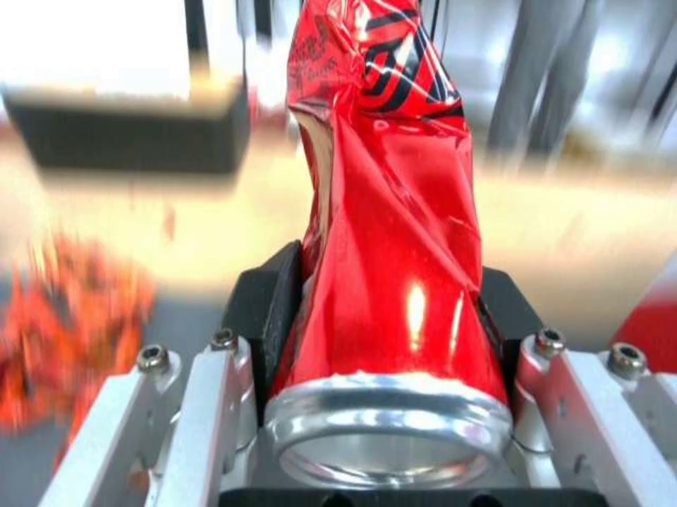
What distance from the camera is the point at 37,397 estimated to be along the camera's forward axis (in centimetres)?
21.2

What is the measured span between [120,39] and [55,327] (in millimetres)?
261

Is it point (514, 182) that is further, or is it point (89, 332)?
point (514, 182)

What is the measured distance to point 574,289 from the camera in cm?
31.8

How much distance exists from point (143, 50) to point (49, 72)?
11.3 centimetres

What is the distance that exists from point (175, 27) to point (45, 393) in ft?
0.947

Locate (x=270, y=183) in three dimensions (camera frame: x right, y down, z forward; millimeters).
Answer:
(-83, -63, 412)

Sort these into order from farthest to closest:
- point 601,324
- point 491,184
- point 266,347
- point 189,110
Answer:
point 491,184
point 189,110
point 601,324
point 266,347

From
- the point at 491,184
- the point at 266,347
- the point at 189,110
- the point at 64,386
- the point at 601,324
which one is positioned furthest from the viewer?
the point at 491,184

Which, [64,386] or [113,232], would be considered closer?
[64,386]

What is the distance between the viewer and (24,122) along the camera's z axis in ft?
1.151

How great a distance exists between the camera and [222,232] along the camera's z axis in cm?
34.9

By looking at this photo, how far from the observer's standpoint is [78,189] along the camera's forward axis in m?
0.383

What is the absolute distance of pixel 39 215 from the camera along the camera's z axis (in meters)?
0.351

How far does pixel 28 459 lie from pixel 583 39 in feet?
5.705

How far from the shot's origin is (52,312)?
23.8 centimetres

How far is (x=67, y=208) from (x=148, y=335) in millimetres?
188

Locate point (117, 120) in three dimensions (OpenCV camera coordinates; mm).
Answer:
(-230, -104, 354)

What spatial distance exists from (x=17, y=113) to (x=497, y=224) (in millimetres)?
507

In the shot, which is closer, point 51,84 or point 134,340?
point 134,340

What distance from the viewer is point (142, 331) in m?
0.259

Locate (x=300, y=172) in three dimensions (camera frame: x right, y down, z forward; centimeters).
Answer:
(-4.9, -7.6, 42.9)

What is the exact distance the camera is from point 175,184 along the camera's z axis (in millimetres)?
392
